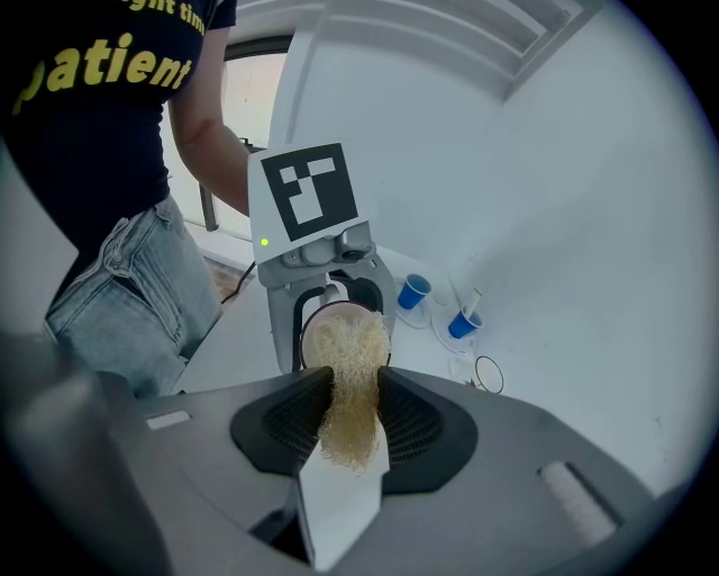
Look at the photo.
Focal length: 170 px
Where along the depth axis is pixel <260, 186>, counting from the camera?
(a) 1.5 cm
(b) 4.7 cm
(c) 8.2 cm
(d) 2.7 cm

(c) 8.2 cm

Where along the depth axis is pixel <394, 266>, counting from the camera?
(a) 60.4 cm
(b) 38.8 cm

(a) 60.4 cm

Where along the depth axis is pixel <463, 298>, counting from the camera?
(a) 53.7 cm
(b) 84.6 cm

(a) 53.7 cm

Where along the depth axis is pixel <319, 414>, counting from the camera?
(a) 2.1 cm
(b) 9.3 cm
(c) 4.4 cm

(b) 9.3 cm

Where along the depth axis is pixel <474, 293>, counting from the camera?
(a) 32.6 cm
(b) 7.5 cm
(c) 12.2 cm
(d) 19.9 cm

(a) 32.6 cm

Where along the depth axis is pixel <228, 372>, counting from the camera?
(a) 37.3 cm
(b) 21.9 cm

(b) 21.9 cm

Compute the depth of pixel <272, 308> in camera coordinates.
(a) 2.7 cm
(b) 6.0 cm
(c) 13.0 cm

(c) 13.0 cm

Estimate the distance that separates pixel <474, 293> and pixel <319, 414>.
(a) 52.4 cm
(b) 36.9 cm

(b) 36.9 cm

